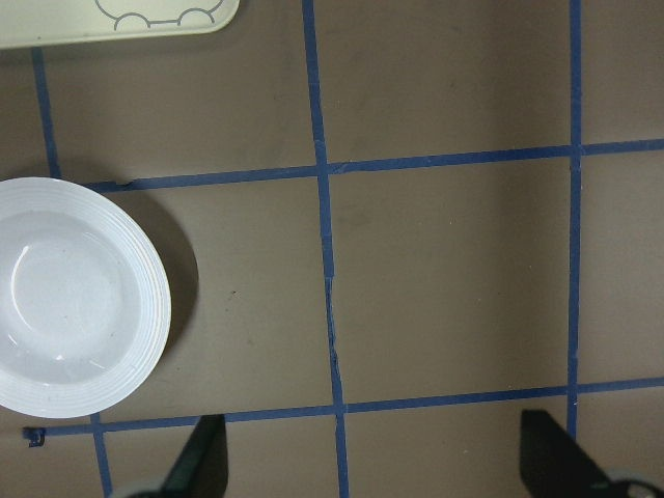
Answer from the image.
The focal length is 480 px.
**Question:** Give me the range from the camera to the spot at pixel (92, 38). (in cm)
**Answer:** The depth is 42.1cm.

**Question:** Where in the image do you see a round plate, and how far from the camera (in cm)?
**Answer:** (74, 297), 45.7cm

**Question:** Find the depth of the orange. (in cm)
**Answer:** The camera can't see the orange from here.

